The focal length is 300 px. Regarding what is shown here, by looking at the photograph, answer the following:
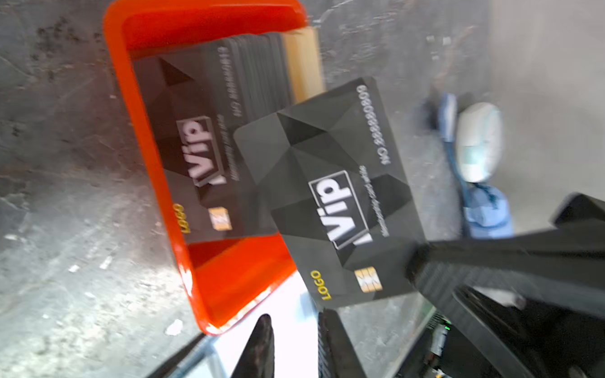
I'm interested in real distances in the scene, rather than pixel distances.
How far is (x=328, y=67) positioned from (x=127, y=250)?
0.17 metres

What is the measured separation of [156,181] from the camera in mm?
113

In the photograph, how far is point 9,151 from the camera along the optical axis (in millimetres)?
112

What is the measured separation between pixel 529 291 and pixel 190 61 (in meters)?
0.15

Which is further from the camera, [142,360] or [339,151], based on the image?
[142,360]

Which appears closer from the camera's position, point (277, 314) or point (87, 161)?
point (87, 161)

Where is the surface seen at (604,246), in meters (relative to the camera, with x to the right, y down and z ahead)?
(0.110, 0.019, 0.113)

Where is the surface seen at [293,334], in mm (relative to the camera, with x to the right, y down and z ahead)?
(-6, 96, 226)

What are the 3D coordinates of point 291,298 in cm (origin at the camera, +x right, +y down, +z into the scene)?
(-0.8, 7.0, 22.0)

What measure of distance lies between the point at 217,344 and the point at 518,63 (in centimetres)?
61.3

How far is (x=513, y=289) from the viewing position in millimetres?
110

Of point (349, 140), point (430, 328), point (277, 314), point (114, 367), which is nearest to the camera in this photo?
point (349, 140)

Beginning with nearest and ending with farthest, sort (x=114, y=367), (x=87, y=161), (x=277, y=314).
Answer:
1. (x=87, y=161)
2. (x=114, y=367)
3. (x=277, y=314)

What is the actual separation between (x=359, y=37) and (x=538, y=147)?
0.48 metres

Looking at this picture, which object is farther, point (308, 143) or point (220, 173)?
point (220, 173)

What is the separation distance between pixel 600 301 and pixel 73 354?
202 mm

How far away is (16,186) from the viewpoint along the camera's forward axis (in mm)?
116

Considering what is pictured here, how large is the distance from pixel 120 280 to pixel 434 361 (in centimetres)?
40.4

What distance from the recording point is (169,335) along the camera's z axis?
0.555 ft

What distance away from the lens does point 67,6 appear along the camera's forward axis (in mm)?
116

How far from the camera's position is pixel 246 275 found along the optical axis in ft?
0.54

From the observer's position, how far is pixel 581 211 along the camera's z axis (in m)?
0.14

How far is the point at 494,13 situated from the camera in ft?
1.61
